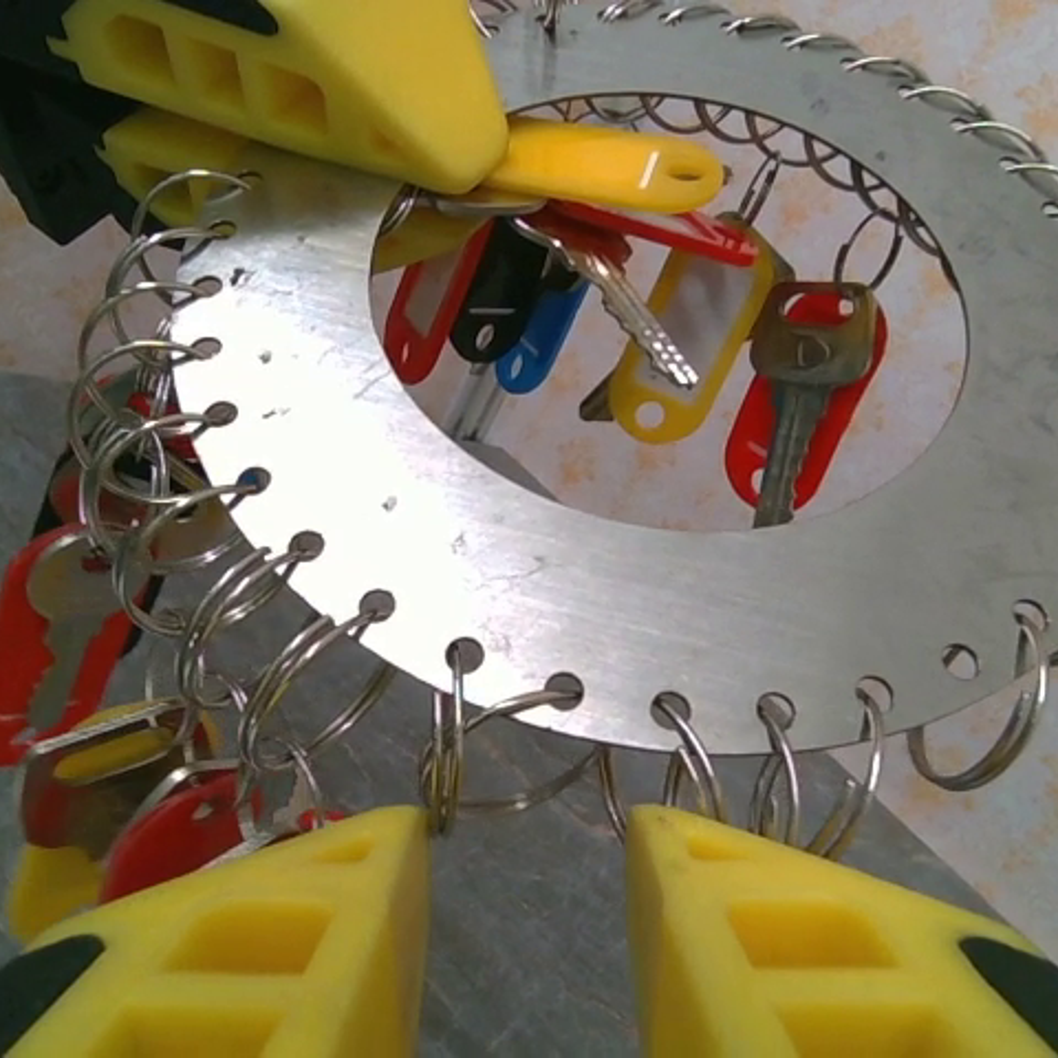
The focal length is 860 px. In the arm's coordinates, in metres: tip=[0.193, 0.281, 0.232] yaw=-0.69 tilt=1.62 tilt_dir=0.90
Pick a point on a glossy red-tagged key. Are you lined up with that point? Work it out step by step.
Glossy red-tagged key: pixel (693, 232)
Spot straight below the gripper: (532, 846)
Offset right in the picture ≈ 0.000 m
Offset up in the picture ≈ 0.082 m
Picture right, in the arm's axes = (cos(yaw), sin(yaw)) = (cos(-0.69), sin(-0.69)) = (0.771, -0.637)
Picture up, in the arm's axes = (-sin(yaw), cos(yaw)) = (0.637, 0.771)
Move = offset right × picture right + offset up × picture up = 0.000 × (0.771, -0.637) + 0.082 × (0.637, 0.771) = (0.052, 0.063) m
Target = tip + move = (0.193, 0.281) + (0.052, 0.063) = (0.245, 0.344) m
Distance to move = √(0.052² + 0.063²) = 0.082 m
Lined up (within 0.02 m)? 0.082 ≥ 0.02, so no
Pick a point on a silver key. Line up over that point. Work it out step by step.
Silver key: pixel (807, 358)
Spot straight below the gripper: (532, 846)
Offset right in the picture ≈ 0.029 m
Offset up in the picture ≈ 0.081 m
Picture right, in the arm's axes = (cos(yaw), sin(yaw)) = (cos(-0.69), sin(-0.69)) = (0.771, -0.637)
Picture up, in the arm's axes = (-sin(yaw), cos(yaw)) = (0.637, 0.771)
Move = offset right × picture right + offset up × picture up = 0.029 × (0.771, -0.637) + 0.081 × (0.637, 0.771) = (0.074, 0.044) m
Target = tip + move = (0.193, 0.281) + (0.074, 0.044) = (0.267, 0.325) m
Distance to move = √(0.074² + 0.044²) = 0.086 m
Lined up already (within 0.02 m)? 0.086 ≥ 0.02, so no
